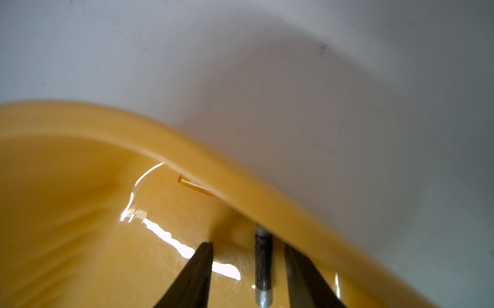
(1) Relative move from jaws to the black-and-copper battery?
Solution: It needs 0.8 cm right, 1.3 cm up and 0.1 cm back.
